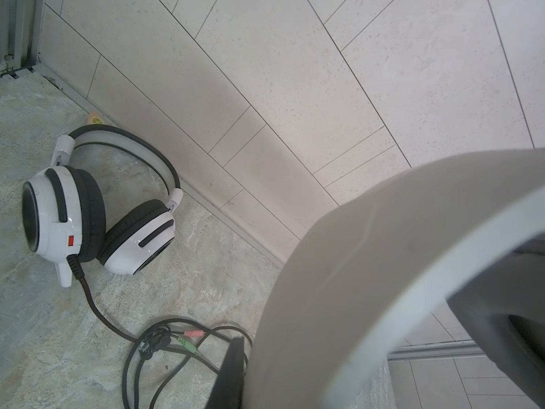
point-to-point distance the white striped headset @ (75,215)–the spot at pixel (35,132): 7.5 inches.
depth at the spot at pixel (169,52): 13.2 inches.
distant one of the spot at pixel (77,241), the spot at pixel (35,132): The spot at pixel (35,132).
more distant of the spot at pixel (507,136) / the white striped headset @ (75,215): The spot at pixel (507,136).
